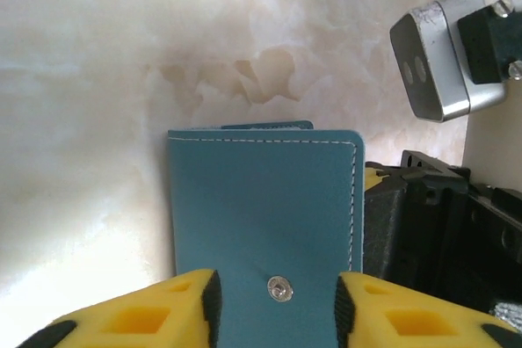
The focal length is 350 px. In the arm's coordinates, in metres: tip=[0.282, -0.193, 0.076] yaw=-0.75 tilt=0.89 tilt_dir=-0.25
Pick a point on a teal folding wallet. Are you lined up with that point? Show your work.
Teal folding wallet: at (264, 203)
Where the gripper would land if lowered straight down: (198, 254)
Gap right in the image ≈ 0.007 m
Gap up in the image ≈ 0.020 m
Image right, in the arm's axes = (cos(yaw), sin(yaw)) = (cos(-0.75), sin(-0.75)) = (0.732, -0.682)
Image up, in the arm's axes = (-sin(yaw), cos(yaw)) = (0.682, 0.732)
Move = gap right × image right + gap up × image up = 0.007 × (0.732, -0.682) + 0.020 × (0.682, 0.732) = (0.019, 0.010) m
Goal = tip + move = (0.282, -0.193) + (0.019, 0.010) = (0.301, -0.183) m
Length of the move = √(0.019² + 0.010²) = 0.021 m
Lined up (within 0.02 m)? 0.021 ≥ 0.02, so no
